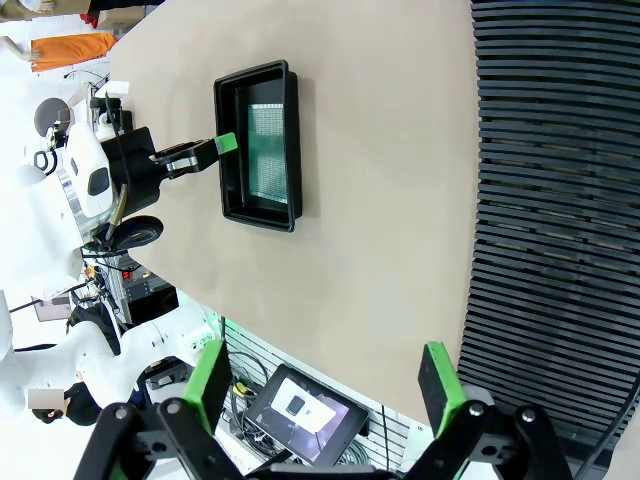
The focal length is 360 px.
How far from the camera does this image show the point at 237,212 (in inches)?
18.51

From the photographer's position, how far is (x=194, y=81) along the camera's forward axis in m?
0.500

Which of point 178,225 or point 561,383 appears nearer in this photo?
point 561,383

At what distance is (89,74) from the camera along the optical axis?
2.572 meters

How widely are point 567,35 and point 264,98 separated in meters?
0.340

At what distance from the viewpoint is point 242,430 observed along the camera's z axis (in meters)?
1.012

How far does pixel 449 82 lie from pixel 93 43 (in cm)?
281.9

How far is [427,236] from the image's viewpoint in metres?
0.318

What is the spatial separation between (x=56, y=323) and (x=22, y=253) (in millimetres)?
3083

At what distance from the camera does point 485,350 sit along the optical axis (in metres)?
0.280

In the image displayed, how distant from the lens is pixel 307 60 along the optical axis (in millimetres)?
351

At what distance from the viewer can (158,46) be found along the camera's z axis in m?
0.556

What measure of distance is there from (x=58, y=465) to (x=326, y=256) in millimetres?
3061

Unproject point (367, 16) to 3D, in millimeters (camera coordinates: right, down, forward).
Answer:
(45, -222, 289)

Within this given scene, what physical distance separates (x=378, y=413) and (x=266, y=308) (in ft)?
1.017

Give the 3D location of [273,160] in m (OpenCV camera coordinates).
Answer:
(-0.057, -0.109, 0.427)

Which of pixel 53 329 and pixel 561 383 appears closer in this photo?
pixel 561 383

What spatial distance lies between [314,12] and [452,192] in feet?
0.786

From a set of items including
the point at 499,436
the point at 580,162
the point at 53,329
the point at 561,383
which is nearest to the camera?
the point at 499,436

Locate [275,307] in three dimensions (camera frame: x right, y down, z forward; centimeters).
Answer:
(-6.4, 8.4, 50.5)

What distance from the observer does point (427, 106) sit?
282mm

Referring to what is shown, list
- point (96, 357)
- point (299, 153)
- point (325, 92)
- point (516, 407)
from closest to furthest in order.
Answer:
1. point (516, 407)
2. point (325, 92)
3. point (299, 153)
4. point (96, 357)

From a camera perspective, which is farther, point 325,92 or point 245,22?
point 245,22
